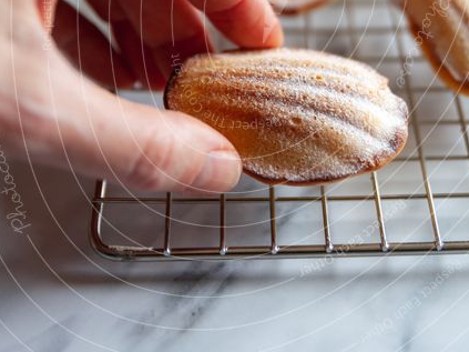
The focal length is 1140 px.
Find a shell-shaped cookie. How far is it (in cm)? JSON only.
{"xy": [293, 112], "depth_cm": 32.8}
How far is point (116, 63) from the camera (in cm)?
37.7
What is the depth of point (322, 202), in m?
0.337
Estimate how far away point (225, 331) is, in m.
0.318
